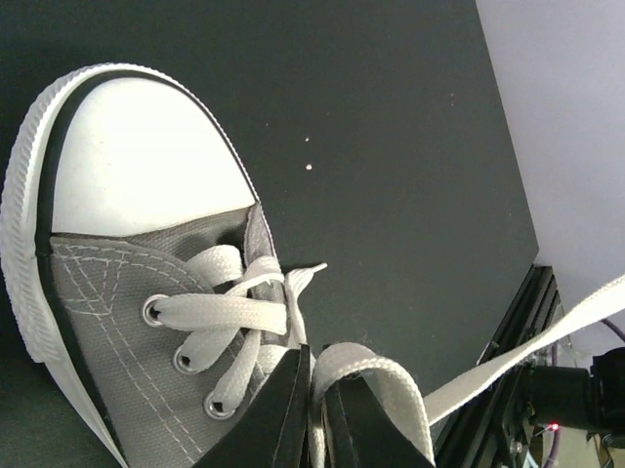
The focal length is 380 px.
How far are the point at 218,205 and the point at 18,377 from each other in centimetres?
8.0

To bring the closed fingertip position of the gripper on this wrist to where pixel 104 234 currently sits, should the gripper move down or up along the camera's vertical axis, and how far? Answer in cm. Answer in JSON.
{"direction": "up", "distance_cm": 3.4}

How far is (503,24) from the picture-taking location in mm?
573

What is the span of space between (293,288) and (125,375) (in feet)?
0.34

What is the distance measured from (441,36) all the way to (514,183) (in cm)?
25.4

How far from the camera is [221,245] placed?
0.387ft

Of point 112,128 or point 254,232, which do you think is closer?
point 112,128

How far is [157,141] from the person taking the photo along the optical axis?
0.12m

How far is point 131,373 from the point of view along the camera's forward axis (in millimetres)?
107

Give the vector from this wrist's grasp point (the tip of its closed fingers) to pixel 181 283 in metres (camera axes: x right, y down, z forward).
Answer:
(-0.038, -0.020, 0.013)

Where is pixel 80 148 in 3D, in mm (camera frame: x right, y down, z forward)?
(-64, -24, 104)

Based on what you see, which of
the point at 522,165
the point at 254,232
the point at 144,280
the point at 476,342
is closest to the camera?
the point at 144,280

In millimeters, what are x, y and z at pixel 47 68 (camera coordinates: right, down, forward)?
(-94, -59, 133)

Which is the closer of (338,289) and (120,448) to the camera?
(120,448)

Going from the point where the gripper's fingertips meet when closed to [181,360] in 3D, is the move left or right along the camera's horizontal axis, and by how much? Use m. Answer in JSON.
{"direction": "left", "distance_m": 0.039}

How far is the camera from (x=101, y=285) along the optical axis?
10.2 centimetres

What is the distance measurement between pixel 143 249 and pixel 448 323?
293mm

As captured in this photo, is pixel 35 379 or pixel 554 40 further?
pixel 554 40

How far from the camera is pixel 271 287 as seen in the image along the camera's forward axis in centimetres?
12.3

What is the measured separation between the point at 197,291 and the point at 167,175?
0.04m

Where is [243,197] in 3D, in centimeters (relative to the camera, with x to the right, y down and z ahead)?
(-2.5, -1.4, 13.7)

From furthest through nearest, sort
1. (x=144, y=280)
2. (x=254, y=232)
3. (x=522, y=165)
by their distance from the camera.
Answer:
(x=522, y=165) → (x=254, y=232) → (x=144, y=280)

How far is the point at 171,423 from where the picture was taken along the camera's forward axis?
109mm

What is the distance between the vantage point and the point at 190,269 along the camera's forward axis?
11.1 cm

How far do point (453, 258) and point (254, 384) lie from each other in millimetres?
295

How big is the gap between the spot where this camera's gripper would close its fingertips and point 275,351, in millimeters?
25

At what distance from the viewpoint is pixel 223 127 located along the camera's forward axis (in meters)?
0.19
